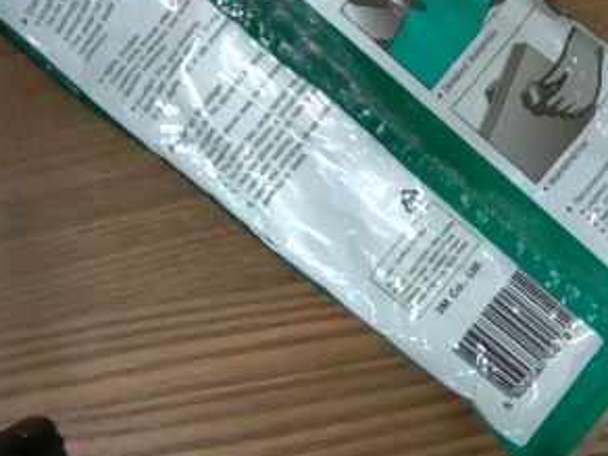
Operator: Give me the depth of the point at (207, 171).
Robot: about 0.230 meters
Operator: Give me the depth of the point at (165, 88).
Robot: about 0.227 meters
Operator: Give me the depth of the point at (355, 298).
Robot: about 0.229 meters
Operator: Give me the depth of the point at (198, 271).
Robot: about 0.258 meters
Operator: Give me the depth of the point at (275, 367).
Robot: about 0.257 meters
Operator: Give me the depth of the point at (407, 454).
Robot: about 0.256 meters
